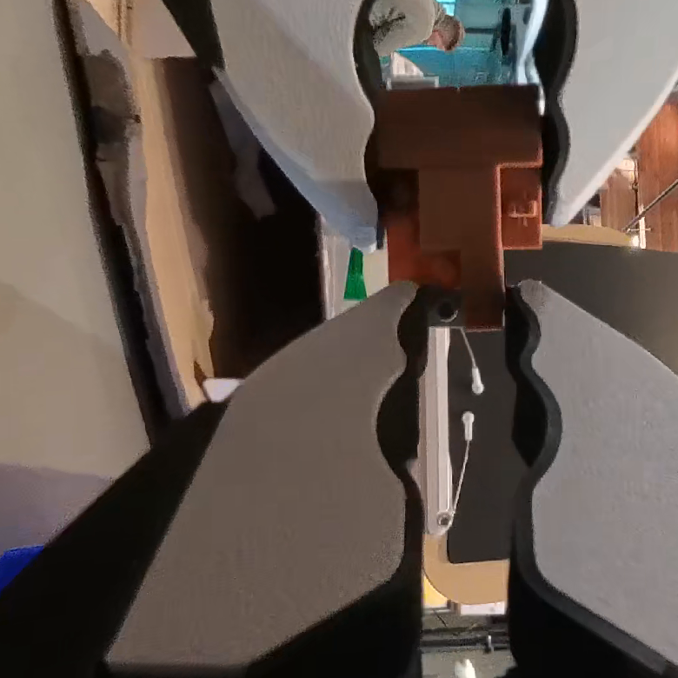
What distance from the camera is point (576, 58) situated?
0.366 feet

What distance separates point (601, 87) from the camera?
0.115 meters

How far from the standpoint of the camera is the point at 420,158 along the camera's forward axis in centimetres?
13.3

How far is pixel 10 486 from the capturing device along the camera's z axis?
258 mm

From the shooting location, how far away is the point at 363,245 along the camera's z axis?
0.505 feet

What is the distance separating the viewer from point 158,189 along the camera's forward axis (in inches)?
15.39

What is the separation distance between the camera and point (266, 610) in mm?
71

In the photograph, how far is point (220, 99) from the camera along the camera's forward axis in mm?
494
